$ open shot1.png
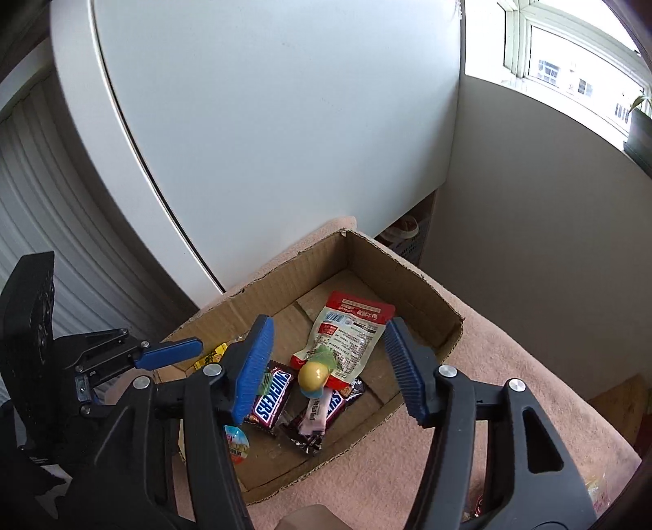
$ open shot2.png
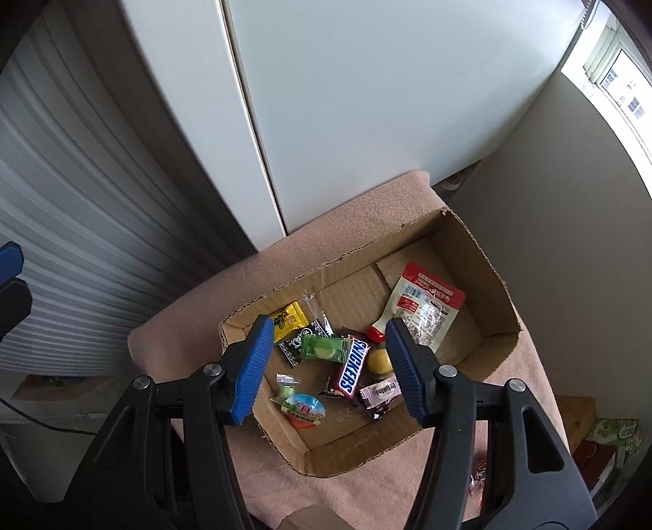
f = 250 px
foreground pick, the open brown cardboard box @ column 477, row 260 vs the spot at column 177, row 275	The open brown cardboard box @ column 477, row 260
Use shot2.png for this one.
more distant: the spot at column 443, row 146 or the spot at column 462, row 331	The spot at column 443, row 146
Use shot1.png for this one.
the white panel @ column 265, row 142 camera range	9.5 inches
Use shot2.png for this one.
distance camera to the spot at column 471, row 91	8.6 inches
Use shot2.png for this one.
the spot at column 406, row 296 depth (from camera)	9.7 inches
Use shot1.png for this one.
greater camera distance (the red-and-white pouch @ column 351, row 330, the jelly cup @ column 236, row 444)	The red-and-white pouch
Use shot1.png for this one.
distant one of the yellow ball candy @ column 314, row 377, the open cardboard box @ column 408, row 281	The open cardboard box
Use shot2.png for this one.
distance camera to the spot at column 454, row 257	10.0 inches
